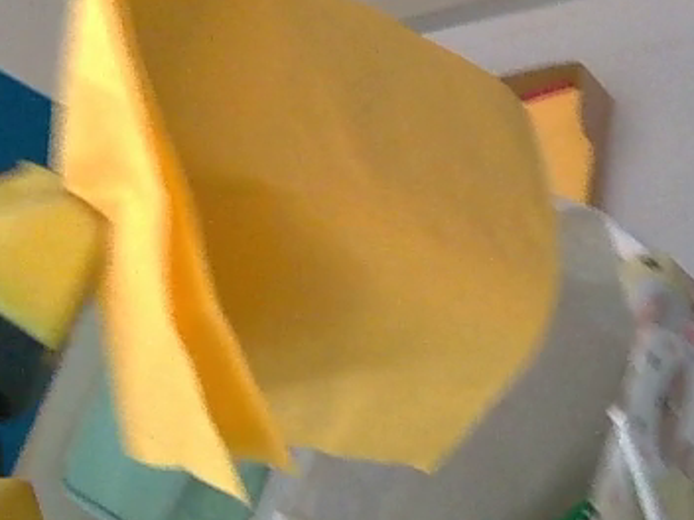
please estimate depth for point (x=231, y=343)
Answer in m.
Estimated at 0.191m.
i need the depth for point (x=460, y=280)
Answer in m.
Close to 0.233m.
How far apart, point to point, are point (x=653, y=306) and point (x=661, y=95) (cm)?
Looks like 40.0cm.
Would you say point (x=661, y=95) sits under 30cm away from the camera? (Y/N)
N
